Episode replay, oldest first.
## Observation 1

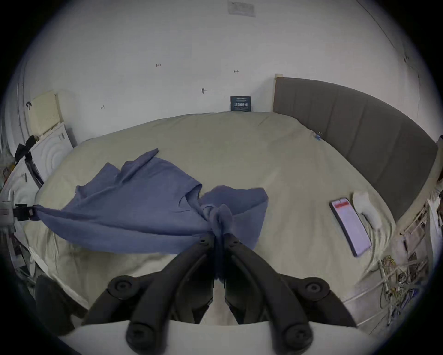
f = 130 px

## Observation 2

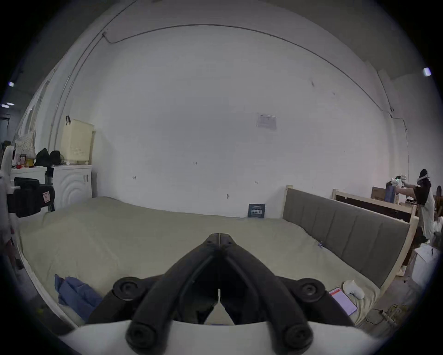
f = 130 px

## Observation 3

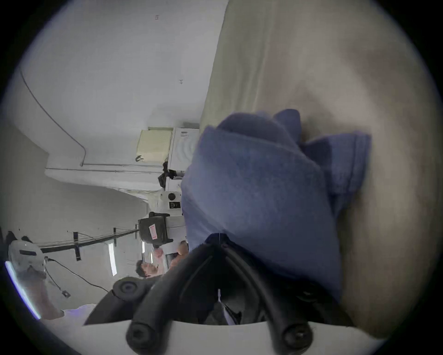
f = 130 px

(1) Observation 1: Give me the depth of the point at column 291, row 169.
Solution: 13.8 inches.
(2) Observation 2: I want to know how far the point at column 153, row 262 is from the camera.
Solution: 17.1 inches.
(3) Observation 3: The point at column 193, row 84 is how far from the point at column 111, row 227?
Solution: 239.6 inches.
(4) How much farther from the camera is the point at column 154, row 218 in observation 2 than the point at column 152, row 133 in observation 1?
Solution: 9.8 inches.
